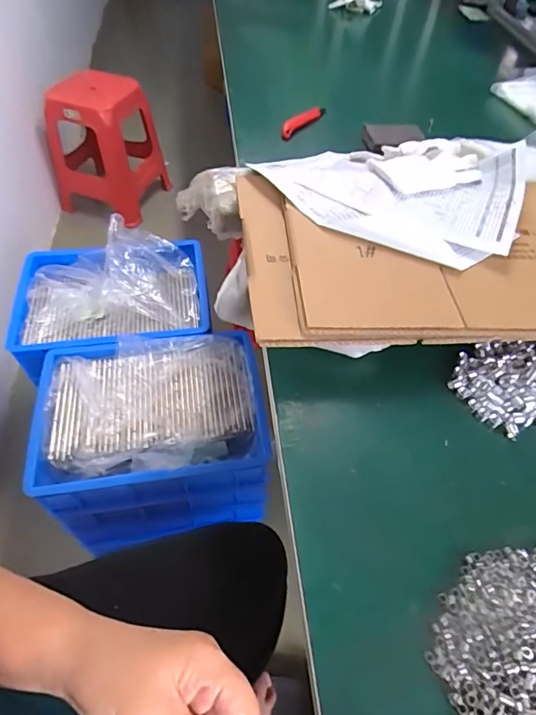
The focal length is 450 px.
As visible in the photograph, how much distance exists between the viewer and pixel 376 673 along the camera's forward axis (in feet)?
1.056

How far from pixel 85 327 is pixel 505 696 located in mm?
912

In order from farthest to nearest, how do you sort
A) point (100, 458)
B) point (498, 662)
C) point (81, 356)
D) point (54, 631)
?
point (81, 356) → point (100, 458) → point (498, 662) → point (54, 631)

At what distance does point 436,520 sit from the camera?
1.285 ft

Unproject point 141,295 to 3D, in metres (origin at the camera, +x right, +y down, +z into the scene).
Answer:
(-0.265, -0.129, 0.934)

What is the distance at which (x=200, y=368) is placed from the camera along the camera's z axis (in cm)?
86.9

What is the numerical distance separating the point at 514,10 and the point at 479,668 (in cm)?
144.3

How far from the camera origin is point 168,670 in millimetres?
261

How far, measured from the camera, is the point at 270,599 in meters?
0.566

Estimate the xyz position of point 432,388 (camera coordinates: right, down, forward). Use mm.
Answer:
(174, 33, 475)

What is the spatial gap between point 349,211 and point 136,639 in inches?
18.58

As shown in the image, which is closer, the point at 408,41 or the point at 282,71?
the point at 282,71

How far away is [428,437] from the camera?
44.0cm

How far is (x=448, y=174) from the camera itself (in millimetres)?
601

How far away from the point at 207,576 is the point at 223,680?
1.025 feet

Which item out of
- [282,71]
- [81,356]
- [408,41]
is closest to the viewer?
[81,356]

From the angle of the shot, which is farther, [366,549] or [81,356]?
[81,356]

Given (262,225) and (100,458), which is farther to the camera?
(100,458)

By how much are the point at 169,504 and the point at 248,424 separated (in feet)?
0.707

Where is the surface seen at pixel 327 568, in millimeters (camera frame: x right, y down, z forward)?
(48, 170, 361)

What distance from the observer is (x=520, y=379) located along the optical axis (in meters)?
0.471

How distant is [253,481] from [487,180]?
0.624 meters

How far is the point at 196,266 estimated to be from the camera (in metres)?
1.081
